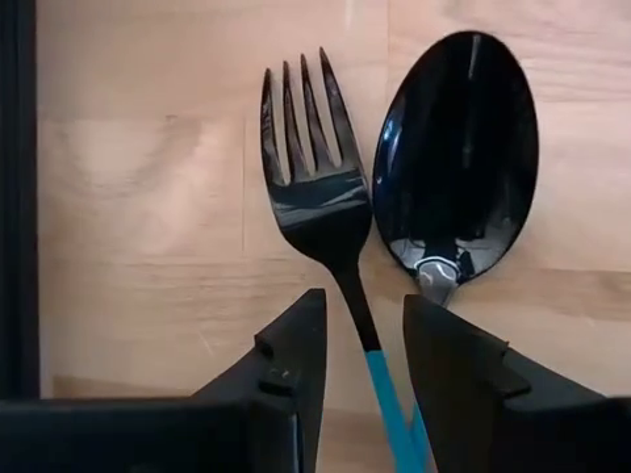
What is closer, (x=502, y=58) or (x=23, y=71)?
(x=502, y=58)

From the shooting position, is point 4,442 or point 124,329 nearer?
point 4,442

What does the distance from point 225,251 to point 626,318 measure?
0.378ft

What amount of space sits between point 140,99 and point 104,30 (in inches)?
1.10

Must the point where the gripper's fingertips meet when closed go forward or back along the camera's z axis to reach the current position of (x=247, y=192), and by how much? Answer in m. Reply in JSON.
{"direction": "forward", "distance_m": 0.026}

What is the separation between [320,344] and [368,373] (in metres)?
0.041

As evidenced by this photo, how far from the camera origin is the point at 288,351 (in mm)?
72

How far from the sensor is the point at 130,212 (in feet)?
0.472

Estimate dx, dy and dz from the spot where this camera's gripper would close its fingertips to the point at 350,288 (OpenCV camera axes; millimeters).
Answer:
(-4, -7, 2)

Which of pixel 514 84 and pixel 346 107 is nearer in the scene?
pixel 514 84

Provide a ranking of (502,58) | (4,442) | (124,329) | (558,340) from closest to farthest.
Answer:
(4,442), (502,58), (558,340), (124,329)

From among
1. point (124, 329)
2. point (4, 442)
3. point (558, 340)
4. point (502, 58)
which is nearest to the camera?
point (4, 442)

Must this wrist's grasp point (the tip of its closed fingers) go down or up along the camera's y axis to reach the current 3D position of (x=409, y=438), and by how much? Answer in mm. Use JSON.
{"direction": "down", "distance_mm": 36}

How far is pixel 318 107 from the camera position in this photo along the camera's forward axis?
124 millimetres

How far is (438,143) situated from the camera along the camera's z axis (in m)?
0.102

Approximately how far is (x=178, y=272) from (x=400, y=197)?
7.7cm

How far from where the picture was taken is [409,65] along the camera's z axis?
12.2 cm

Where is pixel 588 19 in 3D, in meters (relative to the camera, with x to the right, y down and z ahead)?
(0.072, -0.058, 0.110)

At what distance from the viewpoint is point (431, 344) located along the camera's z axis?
0.083 meters

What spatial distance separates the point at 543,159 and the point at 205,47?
0.107 m

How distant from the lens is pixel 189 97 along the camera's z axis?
13.9 cm

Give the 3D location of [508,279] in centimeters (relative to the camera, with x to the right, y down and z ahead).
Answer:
(5.3, 1.2, 11.6)

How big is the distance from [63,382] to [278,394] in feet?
0.422

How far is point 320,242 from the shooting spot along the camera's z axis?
0.354 feet

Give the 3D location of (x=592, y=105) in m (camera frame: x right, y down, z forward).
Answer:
(0.073, -0.035, 0.110)

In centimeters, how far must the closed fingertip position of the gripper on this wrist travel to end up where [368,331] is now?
0.7

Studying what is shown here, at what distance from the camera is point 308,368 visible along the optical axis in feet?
0.249
